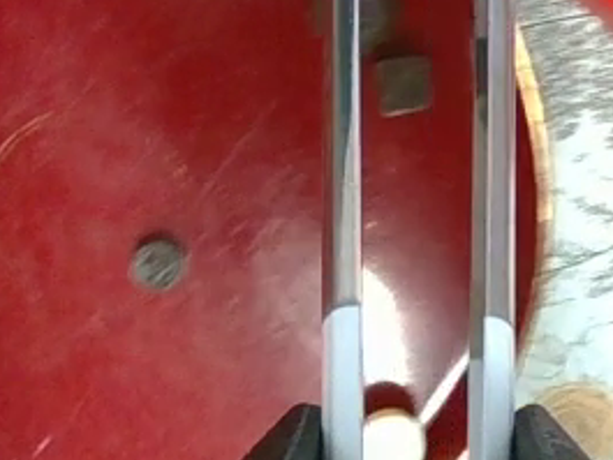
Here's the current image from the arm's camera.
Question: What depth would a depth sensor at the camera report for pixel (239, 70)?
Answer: Roughly 33.5cm.

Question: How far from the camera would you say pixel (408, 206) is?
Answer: Pixel (408, 206) sits about 34.3cm away.

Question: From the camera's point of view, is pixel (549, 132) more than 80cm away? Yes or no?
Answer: no

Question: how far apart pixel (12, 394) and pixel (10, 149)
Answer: 8.7cm

